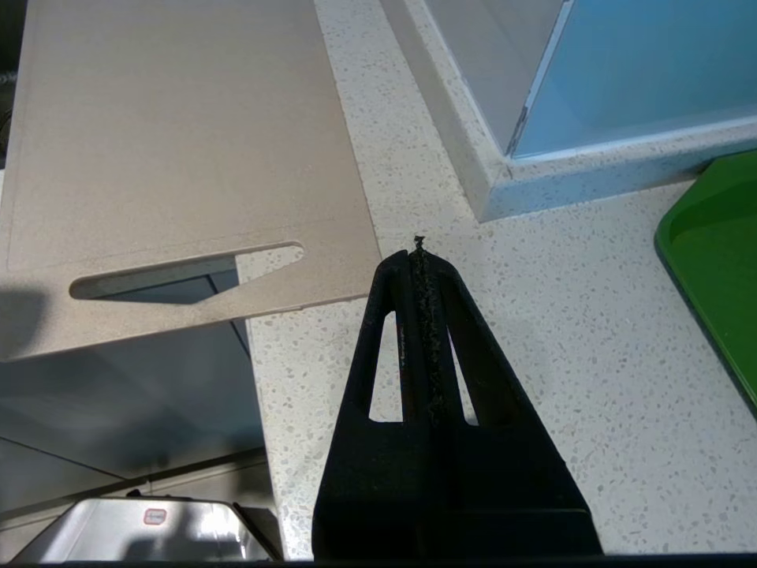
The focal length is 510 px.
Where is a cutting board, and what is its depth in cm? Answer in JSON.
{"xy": [180, 158], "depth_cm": 38.9}
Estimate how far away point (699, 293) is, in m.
0.349
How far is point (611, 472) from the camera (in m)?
0.293
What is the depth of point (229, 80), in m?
0.428
